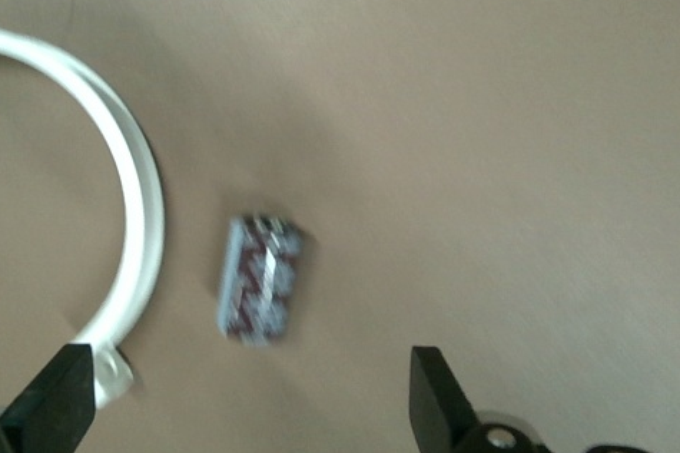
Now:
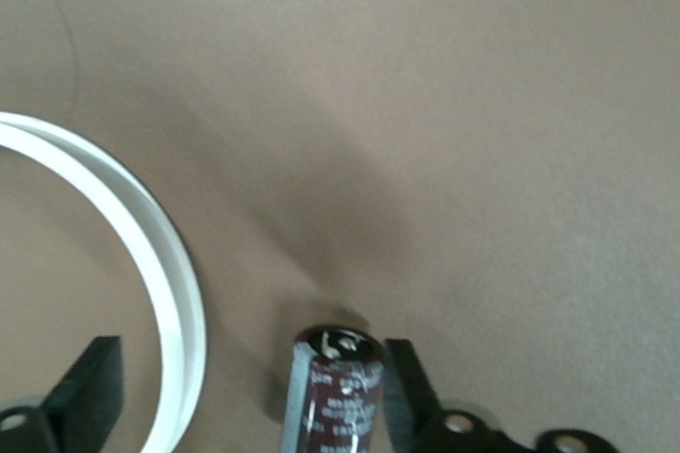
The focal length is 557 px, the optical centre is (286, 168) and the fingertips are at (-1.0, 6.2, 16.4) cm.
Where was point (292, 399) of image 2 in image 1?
[227, 263]
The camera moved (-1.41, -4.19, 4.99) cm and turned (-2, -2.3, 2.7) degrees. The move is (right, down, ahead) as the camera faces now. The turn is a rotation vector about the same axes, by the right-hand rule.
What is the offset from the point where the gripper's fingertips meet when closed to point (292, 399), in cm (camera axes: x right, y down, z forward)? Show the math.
Same point in image 1: (227, 263)
Lens distortion: small
Corrected for the turn = (227, 263) rotated by (2, 2.3, -2.7) degrees = (254, 245)
Disparity in y = 245 − 399 = -154 px
Pixels from centre = 245 − 168 = 77 px
Depth = (focal length × move down − pixels from centre × move ahead) ÷ disparity = (557 × (-4.19) − 77 × 4.99) ÷ (-154) = (-2333.83 − 384.23) ÷ (-154) = -2718.06 ÷ (-154) = 17.6 cm
Right of the camera = (x − centre x) × depth ÷ focal length = (292 − 286) × 17.6 ÷ 557 = 0.2 cm
Down from the camera = (y − centre y) × depth ÷ focal length = (399 − 168) × 17.6 ÷ 557 = 7.3 cm
From the fingertips = (right, down, depth) − fingertips = (0.2, 7.3, 17.6) − (-1.0, 6.2, 16.4) = (1.2, 1.1, 1.2) cm
Between the fingers? maybe
